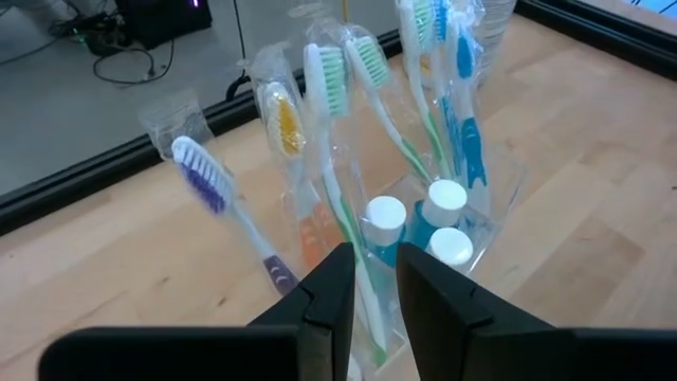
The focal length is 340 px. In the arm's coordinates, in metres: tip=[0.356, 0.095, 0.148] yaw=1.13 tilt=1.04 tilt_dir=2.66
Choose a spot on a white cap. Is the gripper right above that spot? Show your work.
White cap: at (450, 245)
Going straight down, the gripper lands at: (343, 368)
Gap right in the image ≈ 0.050 m
Gap up in the image ≈ 0.038 m
Image right, in the arm's axes = (cos(yaw), sin(yaw)) = (cos(1.13), sin(1.13)) = (0.427, 0.904)
Image up, in the arm's axes = (-sin(yaw), cos(yaw)) = (-0.904, 0.427)
Move = gap right × image right + gap up × image up = 0.050 × (0.427, 0.904) + 0.038 × (-0.904, 0.427) = (-0.013, 0.061) m
Goal = tip + move = (0.356, 0.095) + (-0.013, 0.061) = (0.343, 0.156) m
Distance to move = √((-0.013)² + 0.061²) = 0.062 m
Lined up (within 0.02 m)? 0.062 ≥ 0.02, so no
